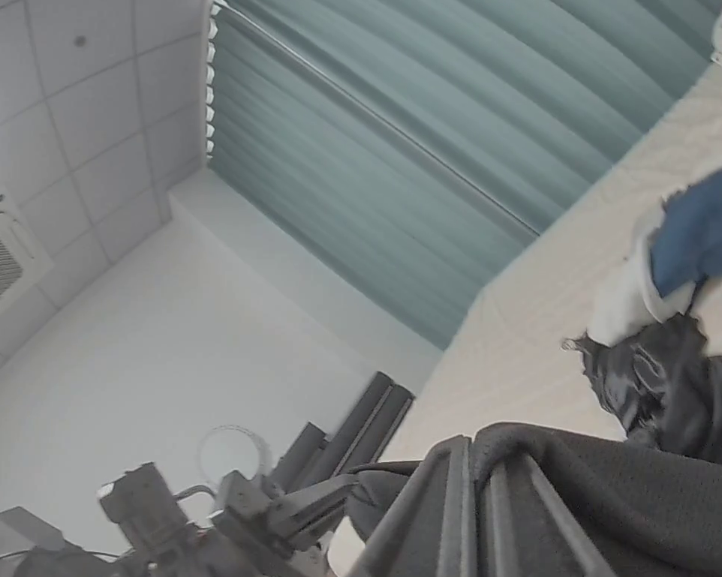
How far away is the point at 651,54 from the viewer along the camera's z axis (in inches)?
39.90

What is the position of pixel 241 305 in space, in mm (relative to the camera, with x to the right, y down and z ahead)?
(-1039, 152, 3431)

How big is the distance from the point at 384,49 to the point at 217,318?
2.53m

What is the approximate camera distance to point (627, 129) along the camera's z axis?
4.162ft

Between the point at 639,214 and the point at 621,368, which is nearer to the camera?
the point at 621,368

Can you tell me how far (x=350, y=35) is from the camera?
69.91 inches

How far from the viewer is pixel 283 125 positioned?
2547 millimetres

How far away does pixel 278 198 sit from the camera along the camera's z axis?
10.432ft

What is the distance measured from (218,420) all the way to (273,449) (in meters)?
0.48

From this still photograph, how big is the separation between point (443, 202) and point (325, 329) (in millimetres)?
1527

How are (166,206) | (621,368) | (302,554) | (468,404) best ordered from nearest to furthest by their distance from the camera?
(302,554)
(621,368)
(468,404)
(166,206)

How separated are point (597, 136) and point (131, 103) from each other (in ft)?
9.22

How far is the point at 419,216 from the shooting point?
7.761 feet

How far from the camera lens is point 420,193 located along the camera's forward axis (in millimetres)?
2234

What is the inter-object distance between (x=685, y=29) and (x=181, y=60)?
2952mm

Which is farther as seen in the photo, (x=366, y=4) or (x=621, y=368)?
(x=366, y=4)

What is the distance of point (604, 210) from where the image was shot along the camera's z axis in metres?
0.96

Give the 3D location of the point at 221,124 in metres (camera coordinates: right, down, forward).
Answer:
(-1.175, -1.275, 2.994)

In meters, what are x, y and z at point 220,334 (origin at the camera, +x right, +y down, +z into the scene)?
(-1.184, 0.390, 3.309)

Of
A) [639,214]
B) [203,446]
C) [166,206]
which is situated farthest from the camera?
[166,206]

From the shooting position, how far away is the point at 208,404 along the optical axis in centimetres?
309.0

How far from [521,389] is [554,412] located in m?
0.19

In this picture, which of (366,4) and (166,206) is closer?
(366,4)
